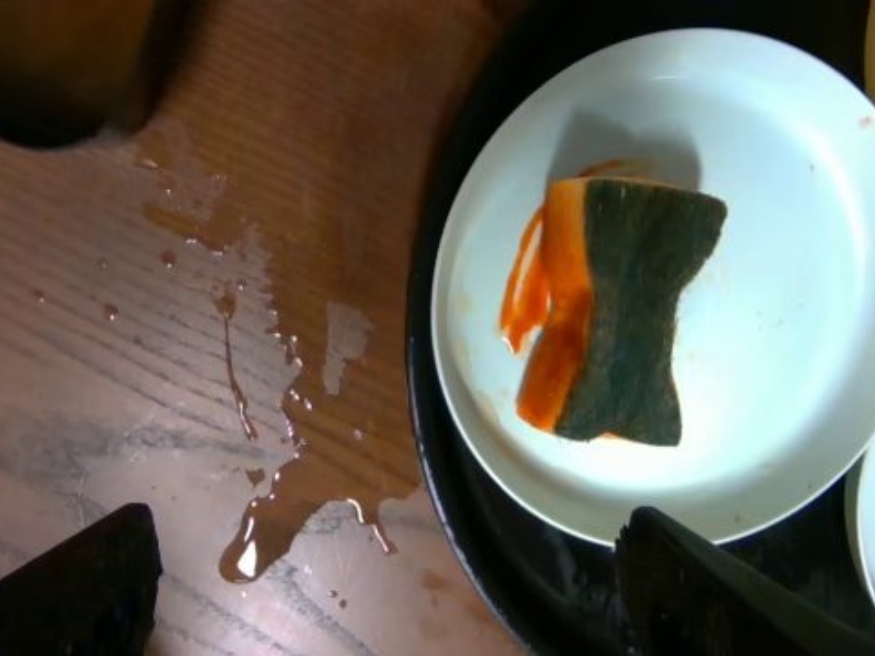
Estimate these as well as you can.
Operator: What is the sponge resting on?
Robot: The sponge is on a white plate.
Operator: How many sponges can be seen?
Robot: There is one sponge.
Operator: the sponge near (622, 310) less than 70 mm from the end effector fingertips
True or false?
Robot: False
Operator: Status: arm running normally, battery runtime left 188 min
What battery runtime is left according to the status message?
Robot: 188 min
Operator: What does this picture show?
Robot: A wooden table with spilled liquid on it sits beside a dark tray that holds white dishware, with a two-tone item and a red smear on one plate, and dark gripper tips along the bottom edge.
